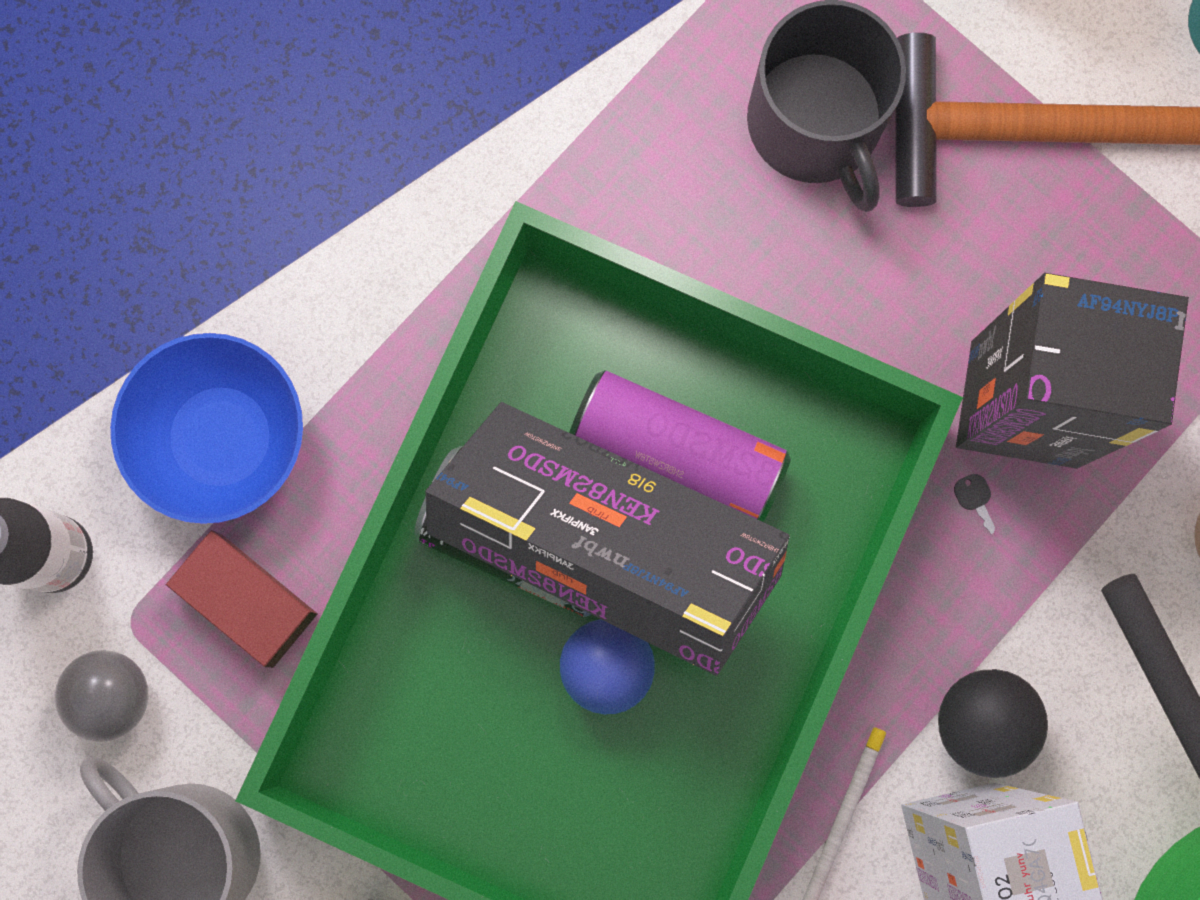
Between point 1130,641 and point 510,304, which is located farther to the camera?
point 510,304

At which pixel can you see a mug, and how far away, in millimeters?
(827,94), 1216 millimeters

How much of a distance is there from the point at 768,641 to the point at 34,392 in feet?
3.473

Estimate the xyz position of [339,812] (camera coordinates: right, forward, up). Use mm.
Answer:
(-164, 1155, -228)

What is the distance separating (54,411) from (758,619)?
1.031 m

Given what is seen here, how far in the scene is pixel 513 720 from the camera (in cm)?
116.3

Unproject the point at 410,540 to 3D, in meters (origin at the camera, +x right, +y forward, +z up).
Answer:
(-0.122, 1.178, -0.058)

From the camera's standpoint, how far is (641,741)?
3.810ft

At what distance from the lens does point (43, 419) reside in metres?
1.934

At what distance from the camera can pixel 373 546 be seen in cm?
110.9

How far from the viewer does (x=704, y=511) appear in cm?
108.3

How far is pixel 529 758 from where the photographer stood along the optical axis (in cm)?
116.0

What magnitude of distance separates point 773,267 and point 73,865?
589 mm

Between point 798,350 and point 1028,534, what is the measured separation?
19.6 centimetres

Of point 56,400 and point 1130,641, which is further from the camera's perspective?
point 56,400

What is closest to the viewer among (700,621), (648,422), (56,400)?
(700,621)

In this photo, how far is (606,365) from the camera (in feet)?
3.914

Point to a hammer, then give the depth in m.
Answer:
[1008,123], 1.193 m

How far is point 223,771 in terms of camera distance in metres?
1.163
